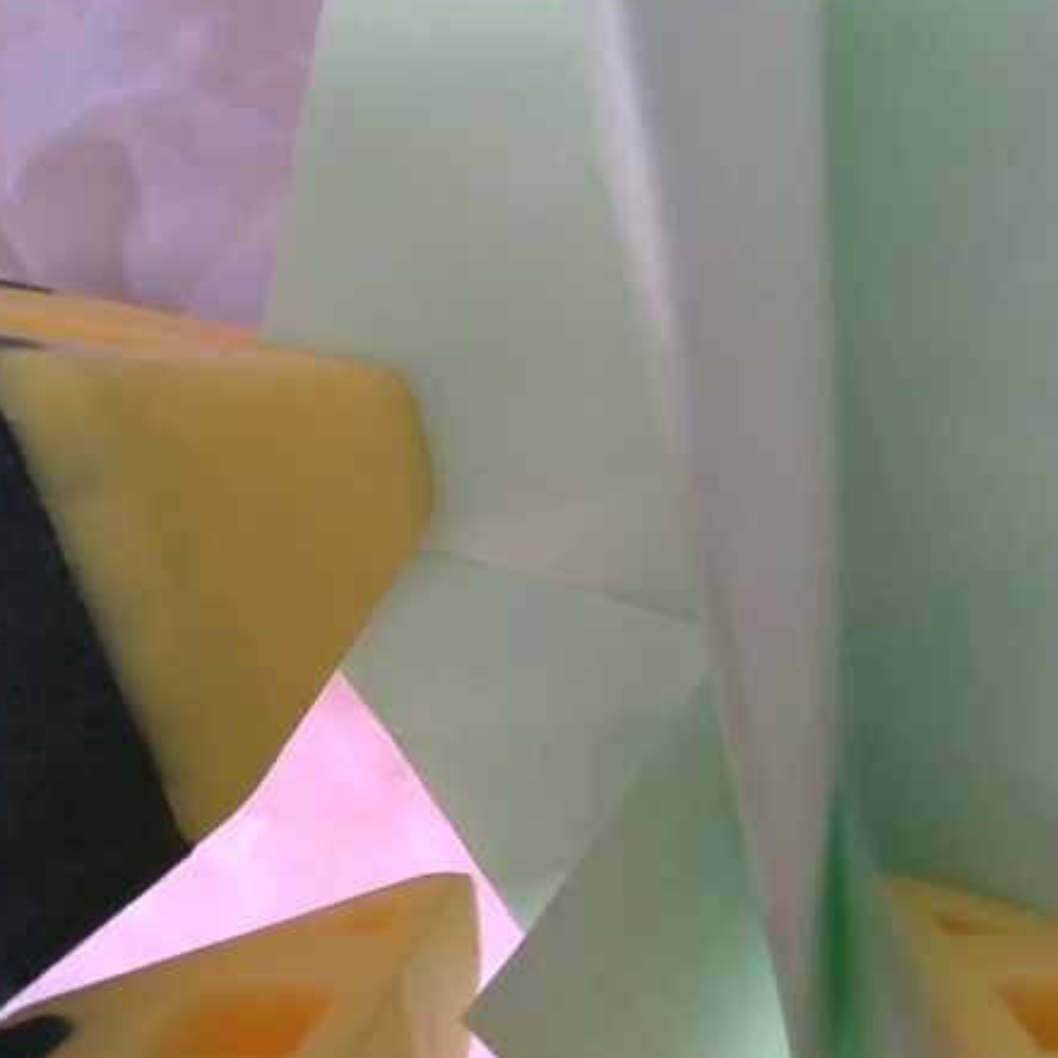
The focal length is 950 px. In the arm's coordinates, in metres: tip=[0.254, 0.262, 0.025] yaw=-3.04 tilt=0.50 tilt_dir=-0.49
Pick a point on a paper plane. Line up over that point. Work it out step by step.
Paper plane: at (1047, 407)
Going straight down, the gripper lands at: (690, 891)
Offset right in the image ≈ 0.031 m
Offset up in the image ≈ 0.050 m
Image right, in the arm's axes = (cos(yaw), sin(yaw)) = (cos(-3.04), sin(-3.04)) = (-0.995, -0.101)
Image up, in the arm's axes = (-sin(yaw), cos(yaw)) = (0.101, -0.995)
Move = offset right × image right + offset up × image up = 0.031 × (-0.995, -0.101) + 0.050 × (0.101, -0.995) = (-0.026, -0.053) m
Target = tip + move = (0.254, 0.262) + (-0.026, -0.053) = (0.228, 0.209) m
Length of the move = √((-0.026)² + (-0.053)²) = 0.059 m
Lined up before the move (within 0.02 m)? 0.059 ≥ 0.02, so no
